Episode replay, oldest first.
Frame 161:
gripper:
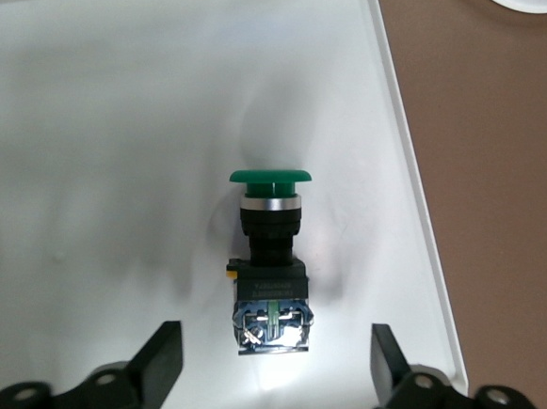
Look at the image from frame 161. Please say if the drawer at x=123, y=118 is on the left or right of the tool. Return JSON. {"value": "left"}
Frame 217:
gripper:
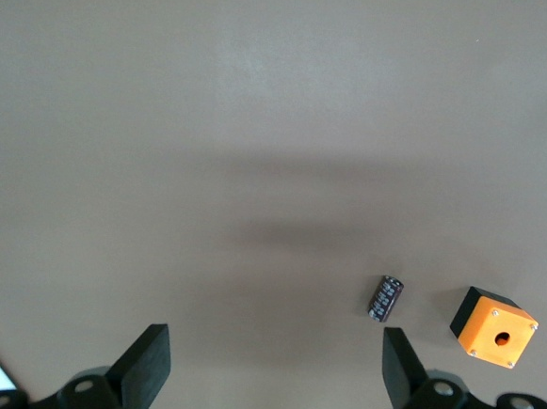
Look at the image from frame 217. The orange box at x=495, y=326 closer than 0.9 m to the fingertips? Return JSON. {"value": true}
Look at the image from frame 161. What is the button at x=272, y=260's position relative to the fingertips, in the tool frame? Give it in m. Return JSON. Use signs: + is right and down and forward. {"right_m": -0.005, "down_m": -0.026, "forward_m": 0.034}
